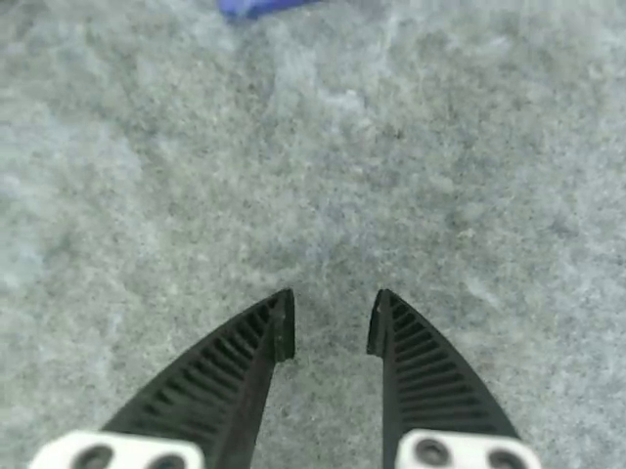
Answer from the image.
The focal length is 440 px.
Measured from the camera, the surface at (18, 186) is 12.1 centimetres away.
From where the picture was taken, the surface at (587, 214) is about 14.7 centimetres away.
The surface at (97, 157) sits 12.3 centimetres from the camera.
